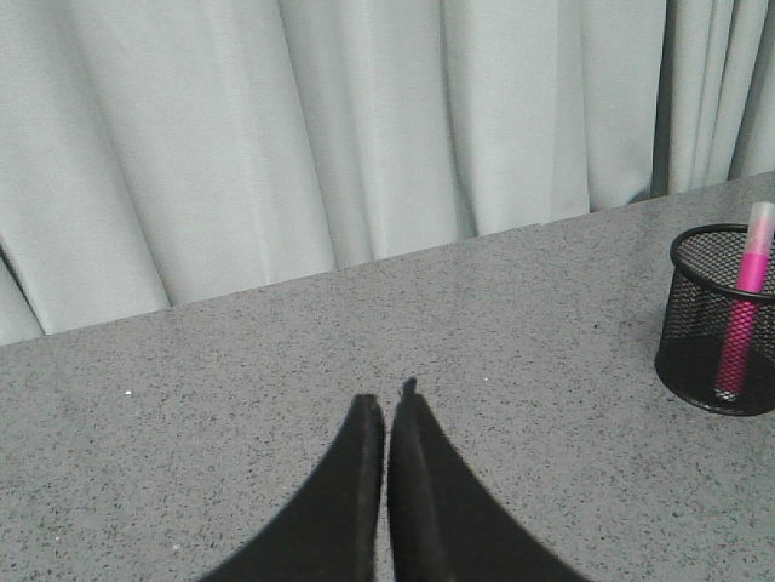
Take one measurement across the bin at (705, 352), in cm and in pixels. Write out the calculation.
Real size ≈ 12.3 cm
Edge pixels: (715, 224), (715, 411)
Size in pixels = 411 - 224 = 187 px
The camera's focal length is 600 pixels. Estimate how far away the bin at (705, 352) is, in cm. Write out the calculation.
Depth = focal length * real size / size in pixels = 600 * 12.3 / 187 = 39.5 cm
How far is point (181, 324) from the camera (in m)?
0.525
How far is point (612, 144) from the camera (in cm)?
65.5
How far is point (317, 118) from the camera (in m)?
0.529
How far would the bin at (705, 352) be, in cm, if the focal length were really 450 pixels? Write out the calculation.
Depth = focal length * real size / size in pixels = 450 * 12.3 / 187 = 29.6 cm
